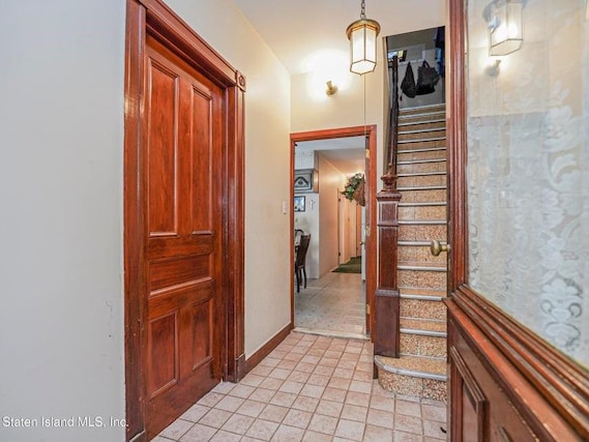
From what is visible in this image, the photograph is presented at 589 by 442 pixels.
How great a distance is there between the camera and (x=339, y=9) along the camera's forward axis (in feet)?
7.51

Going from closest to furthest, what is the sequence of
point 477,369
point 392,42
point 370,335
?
point 477,369 < point 370,335 < point 392,42

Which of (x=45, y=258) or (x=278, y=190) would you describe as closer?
(x=45, y=258)

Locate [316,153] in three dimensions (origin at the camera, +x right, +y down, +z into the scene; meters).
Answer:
(0.41, -1.28, 5.96)

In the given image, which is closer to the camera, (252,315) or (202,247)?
(202,247)

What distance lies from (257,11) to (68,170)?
1892 millimetres

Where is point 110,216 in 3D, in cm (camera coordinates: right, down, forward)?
(-74, -2, 125)

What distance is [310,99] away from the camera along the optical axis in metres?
3.24

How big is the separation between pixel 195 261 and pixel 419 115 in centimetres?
410

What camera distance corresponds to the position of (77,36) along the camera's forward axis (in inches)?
44.4

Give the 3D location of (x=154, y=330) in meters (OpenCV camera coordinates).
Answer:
(-0.74, 0.58, 1.64)

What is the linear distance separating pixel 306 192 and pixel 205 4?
433cm

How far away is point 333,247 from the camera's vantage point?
24.7 feet

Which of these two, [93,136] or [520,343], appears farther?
[93,136]

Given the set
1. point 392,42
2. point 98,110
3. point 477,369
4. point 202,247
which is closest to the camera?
point 477,369

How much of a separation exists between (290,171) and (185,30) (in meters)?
1.74

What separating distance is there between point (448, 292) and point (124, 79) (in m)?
1.53

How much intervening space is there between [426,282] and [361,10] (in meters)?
2.10

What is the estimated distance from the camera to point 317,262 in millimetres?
6172

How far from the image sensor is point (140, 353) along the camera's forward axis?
54.5 inches

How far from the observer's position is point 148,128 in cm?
156

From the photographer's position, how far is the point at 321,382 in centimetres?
221

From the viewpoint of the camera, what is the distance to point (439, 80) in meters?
5.25
